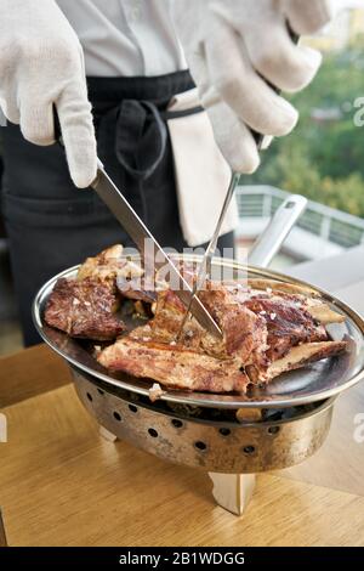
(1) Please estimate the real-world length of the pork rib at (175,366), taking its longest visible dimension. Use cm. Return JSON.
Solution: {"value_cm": 12.2}
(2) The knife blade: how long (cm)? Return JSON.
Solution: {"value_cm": 18.5}
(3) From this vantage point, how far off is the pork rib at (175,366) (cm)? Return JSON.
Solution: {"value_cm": 65.7}
